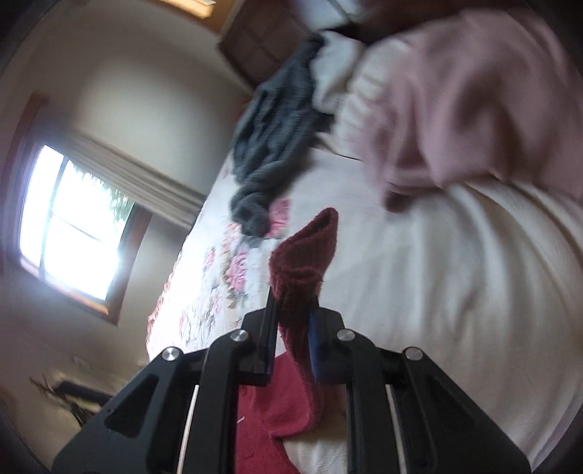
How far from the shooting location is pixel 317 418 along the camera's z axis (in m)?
0.236

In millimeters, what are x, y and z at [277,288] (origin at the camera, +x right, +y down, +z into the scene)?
(-7, 23, 99)

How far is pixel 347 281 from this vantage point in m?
0.323

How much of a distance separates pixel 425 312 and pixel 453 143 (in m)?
0.194

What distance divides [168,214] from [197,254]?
78.1cm

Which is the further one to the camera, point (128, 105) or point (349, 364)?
point (128, 105)

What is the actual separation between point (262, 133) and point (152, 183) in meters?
1.282

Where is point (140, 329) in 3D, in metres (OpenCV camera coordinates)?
(-1.600, 0.952, 1.800)

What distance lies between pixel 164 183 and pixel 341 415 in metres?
1.750

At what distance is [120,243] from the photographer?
154.7 centimetres

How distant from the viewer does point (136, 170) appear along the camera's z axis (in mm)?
1318

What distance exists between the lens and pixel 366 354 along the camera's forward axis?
2.56 inches

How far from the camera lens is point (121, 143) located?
1.228 metres

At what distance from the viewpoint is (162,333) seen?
106.8 centimetres

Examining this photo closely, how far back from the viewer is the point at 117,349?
1.696 meters

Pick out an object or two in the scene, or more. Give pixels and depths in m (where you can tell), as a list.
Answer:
- cuff (304, 251): 0.105 m
- pink garment (481, 98)

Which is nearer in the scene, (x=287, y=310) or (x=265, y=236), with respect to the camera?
(x=287, y=310)

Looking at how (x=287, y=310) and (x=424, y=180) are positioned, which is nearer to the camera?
(x=287, y=310)
